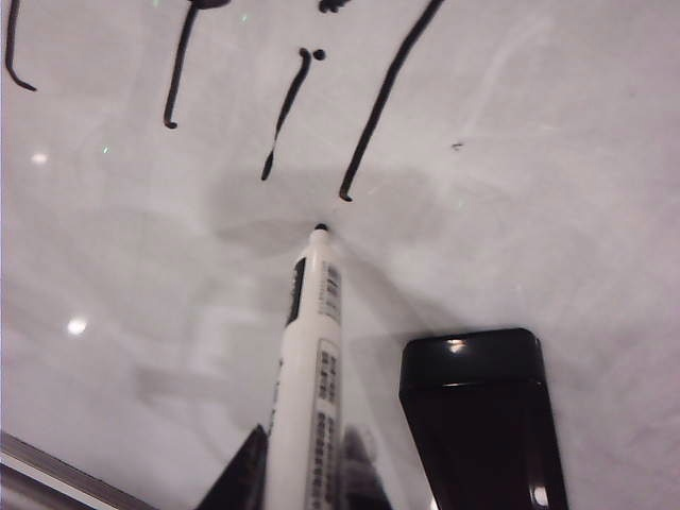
- camera-to-whiteboard located at (553, 159) distance: 14 centimetres
- camera-to-spot at (347, 493) distance: 8 centimetres
- camera-to-long stroke located at (383, 101) distance: 14 centimetres
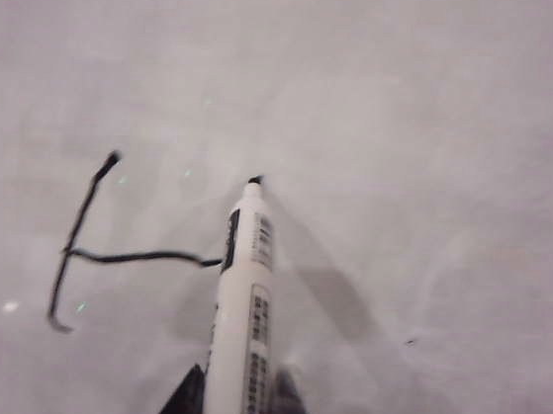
- camera-to-marker located at (243, 306) distance: 11 centimetres
- camera-to-spot at (395, 353) distance: 18 centimetres
- camera-to-spot at (420, 12) distance: 15 centimetres
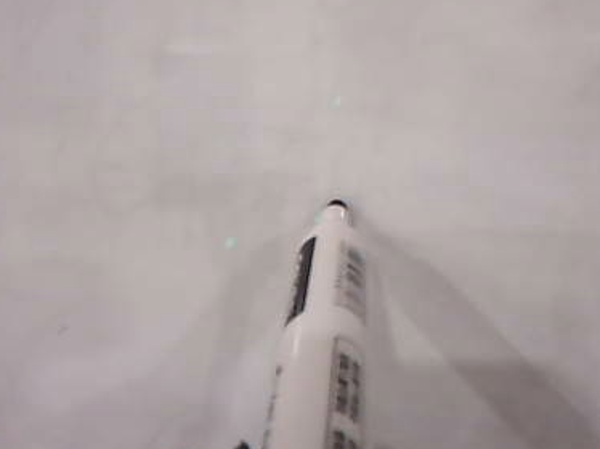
- camera-to-marker located at (320, 428) distance: 10 centimetres
- camera-to-spot at (499, 303) distance: 17 centimetres
- camera-to-spot at (133, 345) distance: 21 centimetres
